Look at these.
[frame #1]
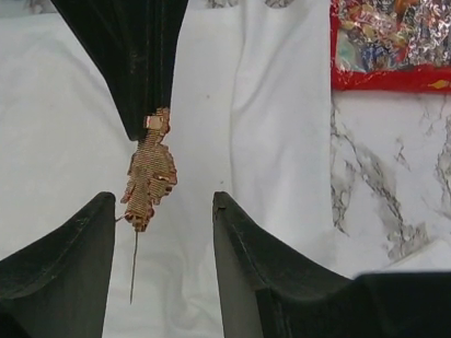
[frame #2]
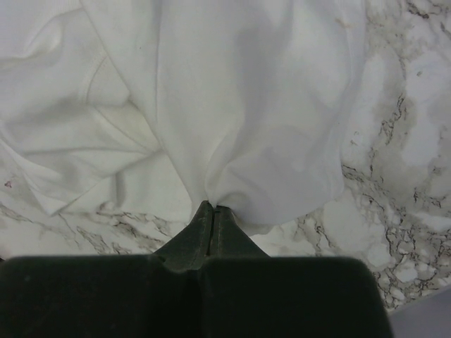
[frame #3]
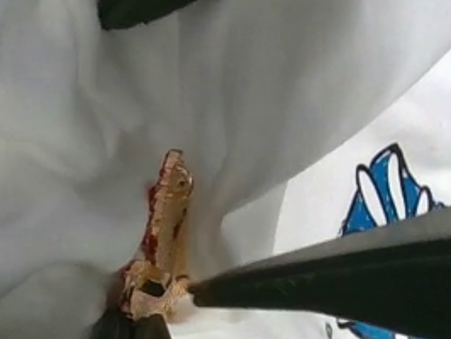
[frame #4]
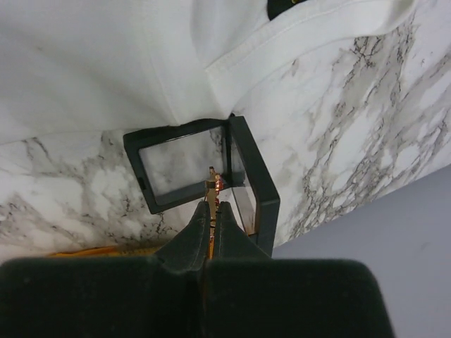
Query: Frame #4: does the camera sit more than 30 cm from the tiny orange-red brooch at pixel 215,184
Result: Nope.
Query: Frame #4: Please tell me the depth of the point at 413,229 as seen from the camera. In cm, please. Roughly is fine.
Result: I'd estimate 40 cm.
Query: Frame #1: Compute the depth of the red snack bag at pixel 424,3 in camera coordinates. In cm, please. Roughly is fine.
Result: Estimated at 43 cm.
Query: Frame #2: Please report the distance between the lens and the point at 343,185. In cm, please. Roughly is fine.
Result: Close to 25 cm.
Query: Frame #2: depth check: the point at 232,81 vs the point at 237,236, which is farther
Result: The point at 232,81.
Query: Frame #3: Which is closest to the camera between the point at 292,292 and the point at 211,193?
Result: Closer: the point at 292,292
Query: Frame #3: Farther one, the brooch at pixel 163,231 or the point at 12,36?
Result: The brooch at pixel 163,231 is further.
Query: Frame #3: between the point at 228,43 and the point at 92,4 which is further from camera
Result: That would be the point at 228,43.
